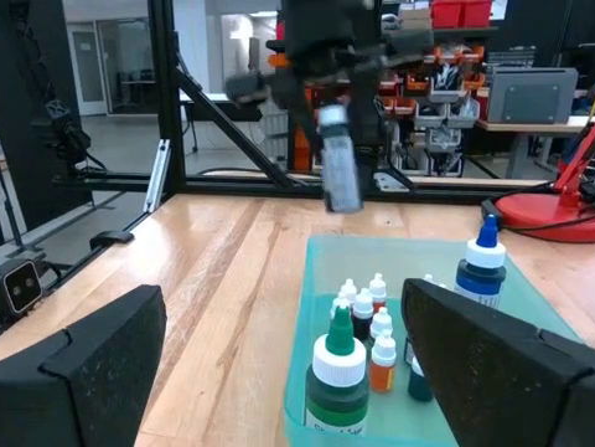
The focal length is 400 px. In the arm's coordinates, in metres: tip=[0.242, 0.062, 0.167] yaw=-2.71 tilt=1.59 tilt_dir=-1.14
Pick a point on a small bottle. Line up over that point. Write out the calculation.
Small bottle: at (384, 349)
Going straight down, the gripper lands: below the picture
Offset right in the picture ≈ 0.087 m
Offset up in the picture ≈ 0.147 m
Picture right, in the arm's axes = (cos(yaw), sin(yaw)) = (cos(-2.71), sin(-2.71)) = (-0.908, -0.418)
Picture up, in the arm's axes = (-sin(yaw), cos(yaw)) = (0.418, -0.908)
Move = offset right · picture right + offset up · picture up = 0.087 · (-0.908, -0.418) + 0.147 · (0.418, -0.908) = (-0.018, -0.170) m
New position = tip + move = (0.242, 0.062) + (-0.018, -0.170) = (0.224, -0.108) m
Distance to move = √((-0.018)² + (-0.170)²) = 0.171 m
Lined up to begin with (within 0.02 m)? 0.171 ≥ 0.02, so no
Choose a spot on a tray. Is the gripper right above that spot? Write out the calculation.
Tray: at (407, 422)
Going straight down, the gripper lands: below the picture
Offset right in the picture ≈ 0.097 m
Offset up in the picture ≈ 0.119 m
Picture right, in the arm's axes = (cos(yaw), sin(yaw)) = (cos(-2.71), sin(-2.71)) = (-0.908, -0.418)
Picture up, in the arm's axes = (-sin(yaw), cos(yaw)) = (0.418, -0.908)
Move = offset right · picture right + offset up · picture up = 0.097 · (-0.908, -0.418) + 0.119 · (0.418, -0.908) = (-0.038, -0.149) m
New position = tip + move = (0.242, 0.062) + (-0.038, -0.149) = (0.204, -0.087) m
Distance to move = √((-0.038)² + (-0.149)²) = 0.154 m
Lined up (within 0.02 m)? 0.154 ≥ 0.02, so no
